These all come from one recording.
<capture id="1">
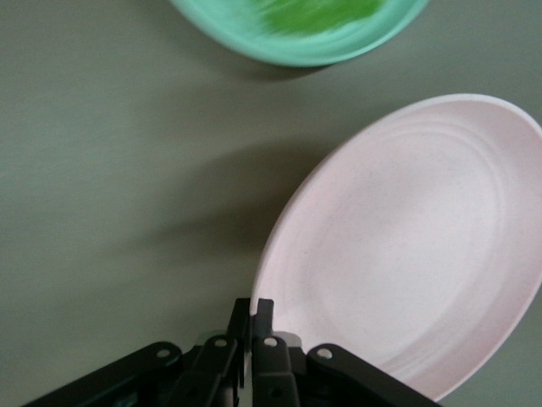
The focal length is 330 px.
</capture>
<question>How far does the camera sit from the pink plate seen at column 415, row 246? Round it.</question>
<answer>7 inches</answer>
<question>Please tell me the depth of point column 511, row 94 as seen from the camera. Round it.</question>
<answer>10 inches</answer>
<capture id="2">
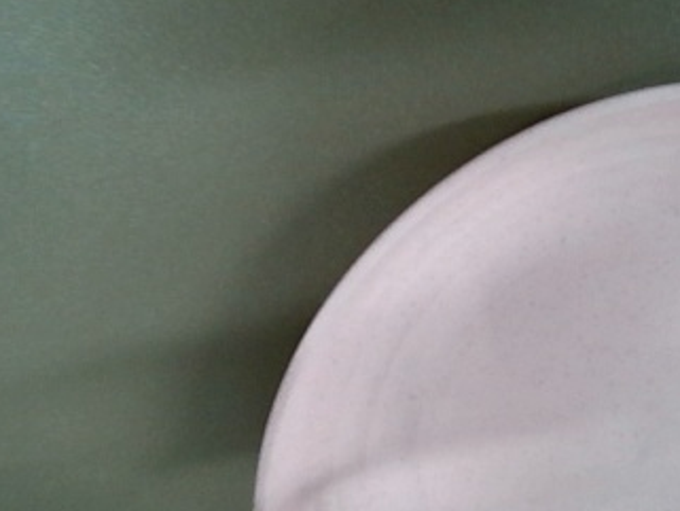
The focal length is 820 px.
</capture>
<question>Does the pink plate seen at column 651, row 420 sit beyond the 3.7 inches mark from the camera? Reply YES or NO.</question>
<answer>YES</answer>
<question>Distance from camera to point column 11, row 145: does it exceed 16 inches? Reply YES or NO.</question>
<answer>NO</answer>
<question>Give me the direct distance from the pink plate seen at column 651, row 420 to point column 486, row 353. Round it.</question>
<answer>2 inches</answer>
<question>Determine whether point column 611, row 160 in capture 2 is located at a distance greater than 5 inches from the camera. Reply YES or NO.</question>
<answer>YES</answer>
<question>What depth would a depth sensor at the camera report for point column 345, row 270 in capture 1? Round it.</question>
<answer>7 inches</answer>
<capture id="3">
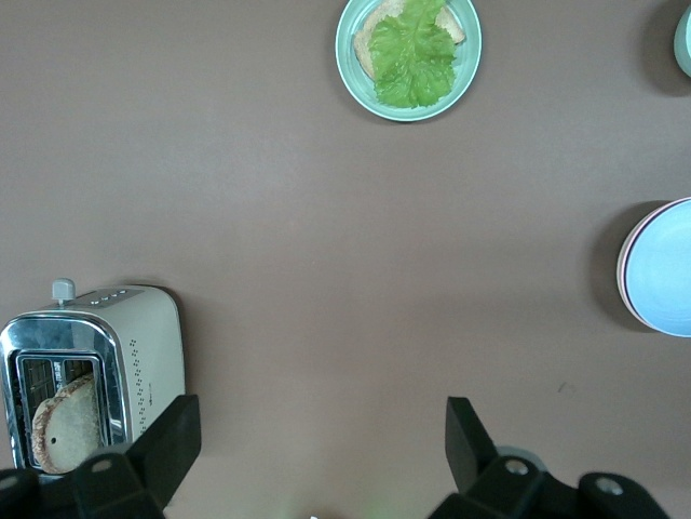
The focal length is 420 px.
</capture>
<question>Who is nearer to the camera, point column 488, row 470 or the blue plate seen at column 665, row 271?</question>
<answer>Point column 488, row 470</answer>
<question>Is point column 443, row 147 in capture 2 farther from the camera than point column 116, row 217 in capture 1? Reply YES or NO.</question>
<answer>NO</answer>
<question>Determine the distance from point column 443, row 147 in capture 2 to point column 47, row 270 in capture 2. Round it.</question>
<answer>3 inches</answer>
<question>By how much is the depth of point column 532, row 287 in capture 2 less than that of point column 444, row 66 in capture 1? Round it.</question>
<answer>2 inches</answer>
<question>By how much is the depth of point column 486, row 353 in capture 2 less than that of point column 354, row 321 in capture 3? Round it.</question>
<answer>18 inches</answer>
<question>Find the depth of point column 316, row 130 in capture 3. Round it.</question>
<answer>23 inches</answer>
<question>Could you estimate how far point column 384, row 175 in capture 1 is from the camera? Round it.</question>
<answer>6 inches</answer>
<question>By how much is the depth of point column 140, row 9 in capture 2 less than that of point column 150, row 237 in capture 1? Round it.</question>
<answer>2 inches</answer>
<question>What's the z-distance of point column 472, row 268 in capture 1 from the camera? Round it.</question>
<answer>8 inches</answer>
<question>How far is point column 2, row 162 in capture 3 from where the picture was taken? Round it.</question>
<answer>25 inches</answer>
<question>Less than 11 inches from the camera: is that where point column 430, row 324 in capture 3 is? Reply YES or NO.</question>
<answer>NO</answer>
